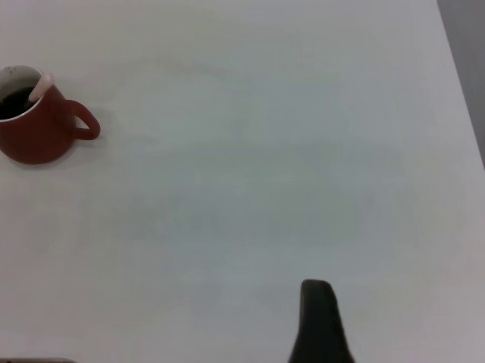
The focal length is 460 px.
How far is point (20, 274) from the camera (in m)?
0.499
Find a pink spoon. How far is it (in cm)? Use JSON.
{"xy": [40, 88], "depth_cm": 49.2}
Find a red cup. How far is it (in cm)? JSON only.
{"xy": [38, 128], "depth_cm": 50.8}
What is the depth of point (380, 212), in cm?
53.1
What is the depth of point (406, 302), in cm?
48.1
